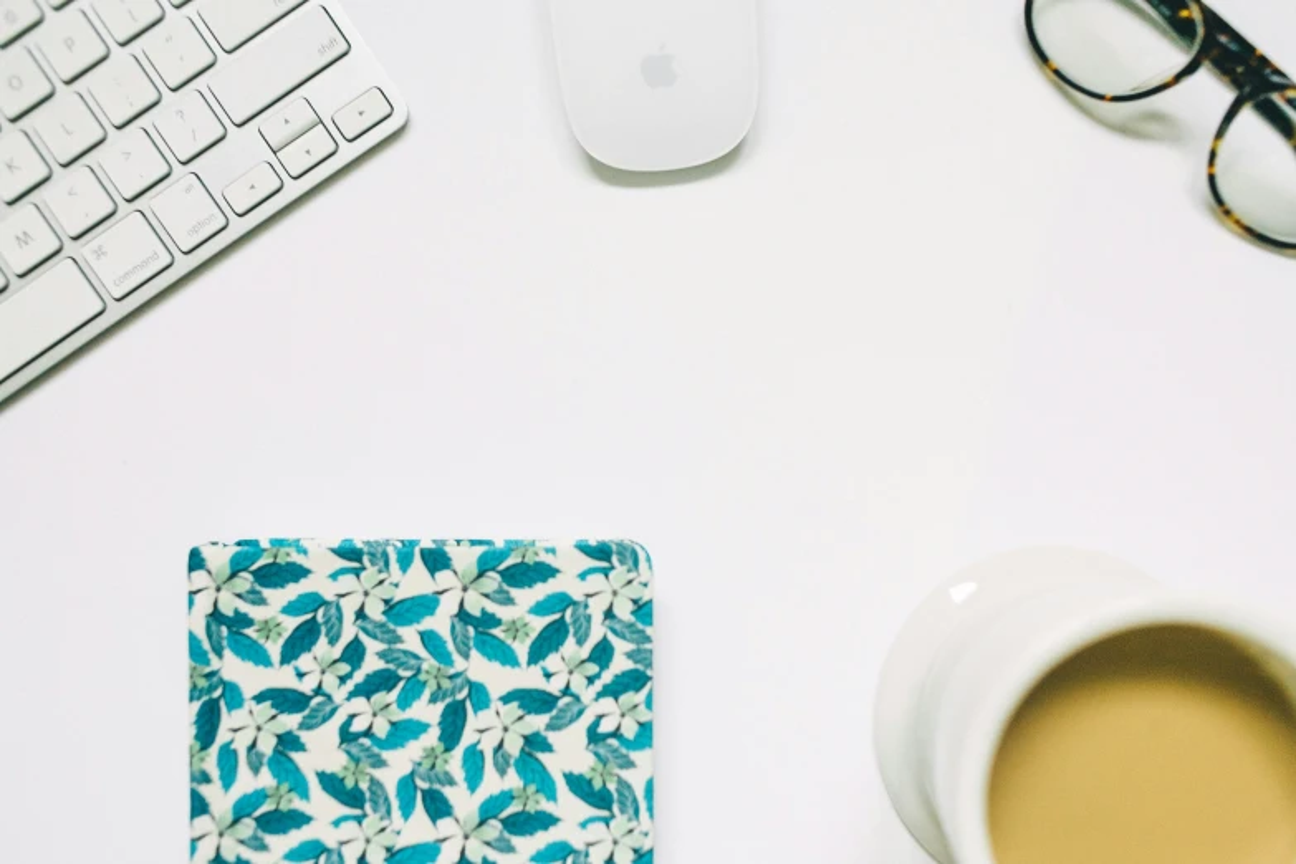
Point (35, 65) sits four hundred thirty-one millimetres from the camera.
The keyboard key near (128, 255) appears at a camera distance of four hundred thirty-seven millimetres.
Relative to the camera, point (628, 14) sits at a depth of four hundred thirty-five millimetres.
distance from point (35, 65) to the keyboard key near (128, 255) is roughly fifty-seven millimetres
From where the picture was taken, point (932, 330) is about four hundred forty-eight millimetres away.
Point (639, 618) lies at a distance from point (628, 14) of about one hundred sixty-eight millimetres.
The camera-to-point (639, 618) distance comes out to four hundred thirty-three millimetres.
